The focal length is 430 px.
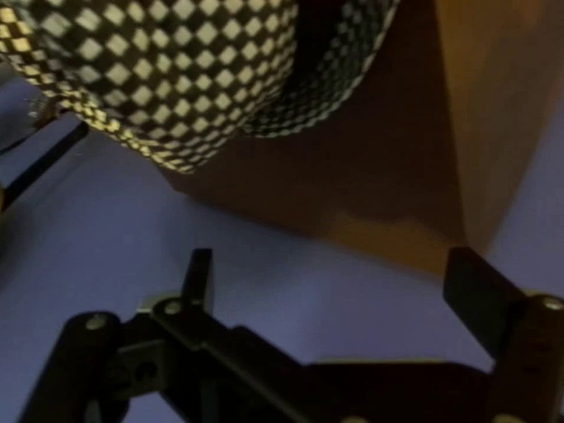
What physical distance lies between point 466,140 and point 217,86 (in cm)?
14.7

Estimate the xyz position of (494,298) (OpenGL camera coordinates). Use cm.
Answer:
(6.3, -2.6, -13.3)

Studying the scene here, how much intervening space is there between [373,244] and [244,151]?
13.5 centimetres

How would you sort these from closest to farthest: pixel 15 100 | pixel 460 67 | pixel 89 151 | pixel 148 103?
pixel 148 103 → pixel 460 67 → pixel 89 151 → pixel 15 100

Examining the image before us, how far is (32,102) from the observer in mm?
684

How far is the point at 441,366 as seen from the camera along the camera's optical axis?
0.319 ft

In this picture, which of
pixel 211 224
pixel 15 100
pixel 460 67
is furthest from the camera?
pixel 15 100

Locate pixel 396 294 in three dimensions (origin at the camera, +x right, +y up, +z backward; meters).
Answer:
(0.095, -0.069, -0.368)

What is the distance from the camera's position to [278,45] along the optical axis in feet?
0.586

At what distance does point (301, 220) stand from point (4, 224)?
52.2cm

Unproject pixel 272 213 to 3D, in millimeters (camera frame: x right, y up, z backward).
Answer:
(-10, -2, -435)

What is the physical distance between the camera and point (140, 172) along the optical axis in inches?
24.40

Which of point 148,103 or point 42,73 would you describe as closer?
point 148,103

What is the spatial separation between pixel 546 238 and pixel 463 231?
11.3cm

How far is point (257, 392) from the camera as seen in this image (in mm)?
79

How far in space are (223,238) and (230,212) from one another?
0.037 meters

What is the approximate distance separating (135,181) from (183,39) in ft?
1.622

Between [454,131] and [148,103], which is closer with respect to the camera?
[148,103]

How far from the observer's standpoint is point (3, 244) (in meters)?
0.620

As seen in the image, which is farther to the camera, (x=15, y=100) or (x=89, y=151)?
(x=15, y=100)

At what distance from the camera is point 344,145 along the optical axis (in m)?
0.281

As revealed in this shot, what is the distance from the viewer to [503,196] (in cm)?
35.2

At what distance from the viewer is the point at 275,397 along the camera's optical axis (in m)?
0.077
